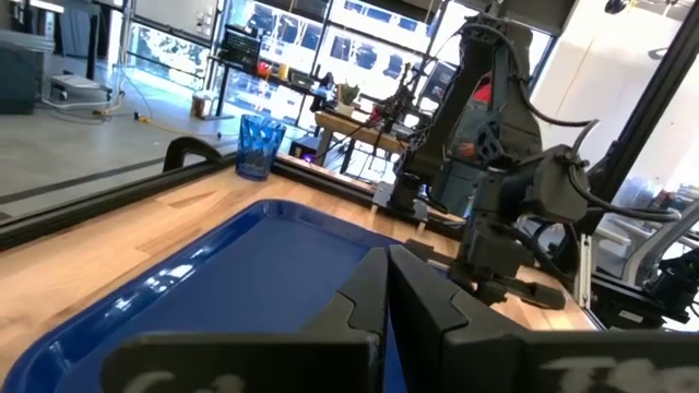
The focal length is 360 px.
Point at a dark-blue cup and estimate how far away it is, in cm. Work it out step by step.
Position in the image: (263, 131)
Opposite edges: (238, 142), (275, 154)
Apparent size = sqrt((275 - 238)^2 + (154 - 142)^2) = 39 px
Actual size ≈ 7.5 cm
Depth = focal length * actual size / apparent size = 360 * 7.5 / 39 = 69.2 cm
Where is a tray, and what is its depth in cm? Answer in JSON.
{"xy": [256, 276], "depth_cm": 41.4}
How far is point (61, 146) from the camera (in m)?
2.567
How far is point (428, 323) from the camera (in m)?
0.066
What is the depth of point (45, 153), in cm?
240.1
